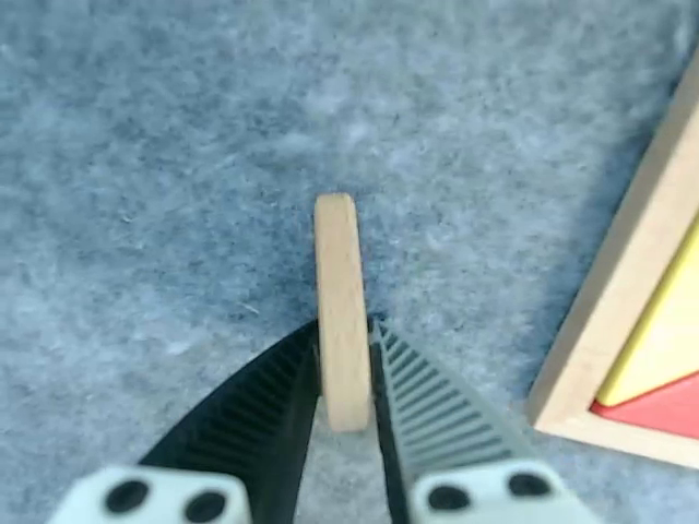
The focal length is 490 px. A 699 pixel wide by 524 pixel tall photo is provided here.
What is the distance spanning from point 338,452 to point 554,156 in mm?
93

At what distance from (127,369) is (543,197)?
0.357 ft

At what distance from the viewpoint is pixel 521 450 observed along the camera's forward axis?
82 millimetres

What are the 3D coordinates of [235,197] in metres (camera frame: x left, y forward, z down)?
(0.025, 0.108, -0.014)

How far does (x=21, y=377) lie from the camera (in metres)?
0.130

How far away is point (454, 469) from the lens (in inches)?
3.09

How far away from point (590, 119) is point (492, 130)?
0.75 inches

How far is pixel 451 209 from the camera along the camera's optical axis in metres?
0.107

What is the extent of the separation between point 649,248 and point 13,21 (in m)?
0.133

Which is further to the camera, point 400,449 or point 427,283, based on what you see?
point 427,283

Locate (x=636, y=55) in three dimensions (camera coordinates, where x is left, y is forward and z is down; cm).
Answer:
(-5.4, 9.3, -3.9)

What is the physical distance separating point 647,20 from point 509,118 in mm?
29

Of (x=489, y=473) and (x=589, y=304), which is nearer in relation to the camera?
(x=489, y=473)

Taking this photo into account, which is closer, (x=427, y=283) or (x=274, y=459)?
(x=274, y=459)

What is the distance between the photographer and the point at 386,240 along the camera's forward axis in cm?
11.0

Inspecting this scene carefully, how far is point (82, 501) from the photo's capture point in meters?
0.071

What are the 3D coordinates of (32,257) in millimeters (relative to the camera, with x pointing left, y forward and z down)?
(74, 116, -1)

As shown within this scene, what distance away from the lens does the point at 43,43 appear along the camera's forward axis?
0.321 ft

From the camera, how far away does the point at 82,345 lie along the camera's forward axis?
12.5 centimetres

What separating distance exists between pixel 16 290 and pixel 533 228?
0.122 metres

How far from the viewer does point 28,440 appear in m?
0.139
